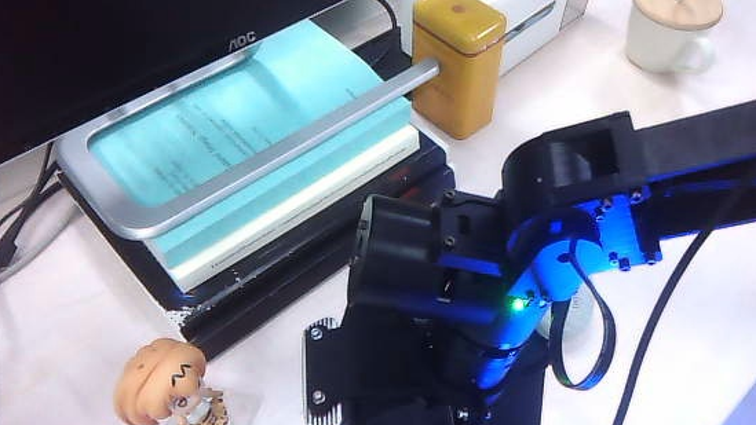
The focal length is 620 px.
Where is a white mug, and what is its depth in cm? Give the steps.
Location: (657, 47)
Edges: (628, 33), (713, 60)
Apparent size = √((713 - 628)² + (60 - 33)²) = 89 px
Real size ≈ 10.4 cm
Distance = focal length · real size / apparent size = 620 · 10.4 / 89 = 72.4 cm
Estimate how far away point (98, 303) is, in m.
0.548
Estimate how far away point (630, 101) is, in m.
0.746
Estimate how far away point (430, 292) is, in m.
0.318
